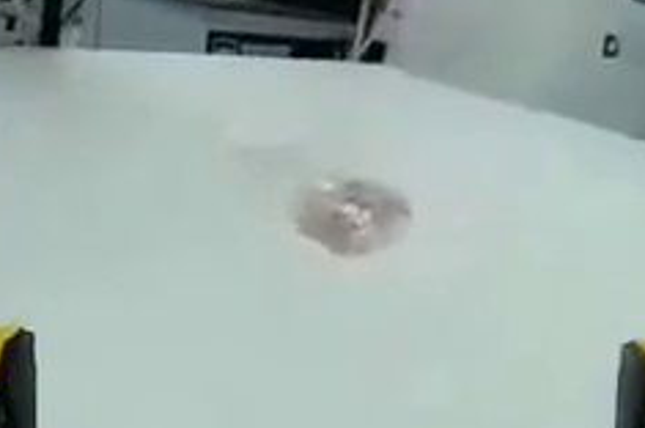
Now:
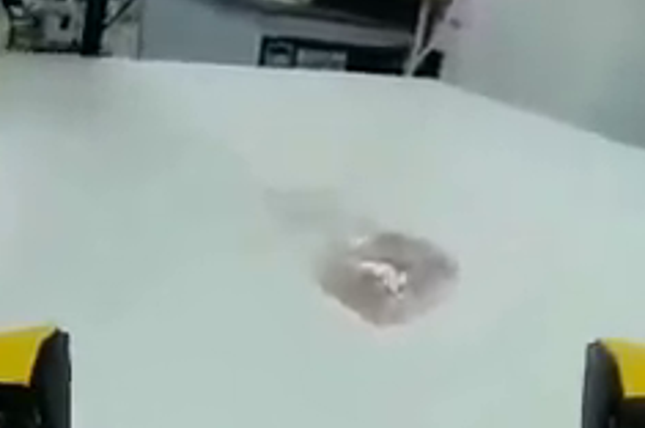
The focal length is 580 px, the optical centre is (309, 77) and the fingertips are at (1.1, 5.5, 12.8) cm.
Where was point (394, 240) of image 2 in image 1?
[357, 187]
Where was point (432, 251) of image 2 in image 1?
[390, 194]
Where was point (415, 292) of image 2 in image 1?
[378, 228]
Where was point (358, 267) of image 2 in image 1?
[327, 206]
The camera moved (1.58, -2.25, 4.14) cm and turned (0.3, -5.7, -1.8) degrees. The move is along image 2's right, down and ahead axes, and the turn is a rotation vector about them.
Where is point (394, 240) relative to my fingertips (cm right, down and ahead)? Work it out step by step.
Match in image 1: (357, 187)
Lens distortion: too large to triangulate
Estimated depth ≈ 33.9 cm
Right of the camera ≈ 5.1 cm
Down from the camera ≈ 9.9 cm
Offset = (right, down, depth) − fingertips = (5.1, 9.9, 33.9) − (1.1, 5.5, 12.8) = (4.0, 4.4, 21.1) cm
Between the fingers? no
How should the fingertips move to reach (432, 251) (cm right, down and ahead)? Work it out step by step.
Match in image 1: (390, 194)
Lens distortion: too large to triangulate
Estimated depth ≈ 33.5 cm
Right of the camera ≈ 7.4 cm
Down from the camera ≈ 10.5 cm
Offset = (right, down, depth) − fingertips = (7.4, 10.5, 33.5) − (1.1, 5.5, 12.8) = (6.3, 5.0, 20.7) cm
Between the fingers? no
